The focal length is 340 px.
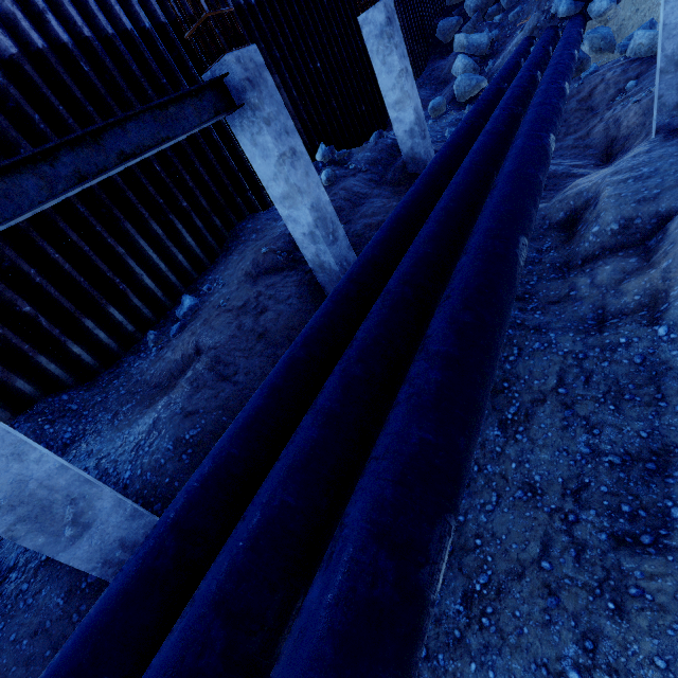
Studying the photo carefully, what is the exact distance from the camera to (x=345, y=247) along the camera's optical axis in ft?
20.2

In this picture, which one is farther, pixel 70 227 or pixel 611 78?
pixel 611 78

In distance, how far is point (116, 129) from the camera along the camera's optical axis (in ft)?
11.6

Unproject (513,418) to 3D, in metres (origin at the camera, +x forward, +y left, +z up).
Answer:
(4.25, -2.19, -1.00)

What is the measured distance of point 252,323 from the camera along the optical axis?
6406 mm

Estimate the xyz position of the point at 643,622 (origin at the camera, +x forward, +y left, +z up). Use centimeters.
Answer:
(244, -219, -204)

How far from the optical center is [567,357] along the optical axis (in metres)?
4.29

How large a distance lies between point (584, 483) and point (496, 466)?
34.6 inches

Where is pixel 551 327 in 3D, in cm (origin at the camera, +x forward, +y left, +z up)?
(477, -299, 16)

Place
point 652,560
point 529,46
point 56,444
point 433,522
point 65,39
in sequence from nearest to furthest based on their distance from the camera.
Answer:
point 433,522 < point 652,560 < point 56,444 < point 65,39 < point 529,46

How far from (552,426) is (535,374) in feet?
2.33

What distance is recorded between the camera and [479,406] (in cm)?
255

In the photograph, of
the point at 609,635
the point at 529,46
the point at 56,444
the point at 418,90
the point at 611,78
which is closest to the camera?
the point at 609,635

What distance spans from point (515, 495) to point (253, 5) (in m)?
13.8

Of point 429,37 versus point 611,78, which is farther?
point 429,37

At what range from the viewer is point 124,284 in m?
7.33

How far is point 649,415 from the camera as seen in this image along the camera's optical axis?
3.50m

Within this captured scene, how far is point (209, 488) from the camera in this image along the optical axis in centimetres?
284

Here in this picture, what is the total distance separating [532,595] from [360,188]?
8.87m

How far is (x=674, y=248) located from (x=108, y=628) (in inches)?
270

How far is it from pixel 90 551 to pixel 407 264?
172 inches

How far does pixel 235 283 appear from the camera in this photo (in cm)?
750
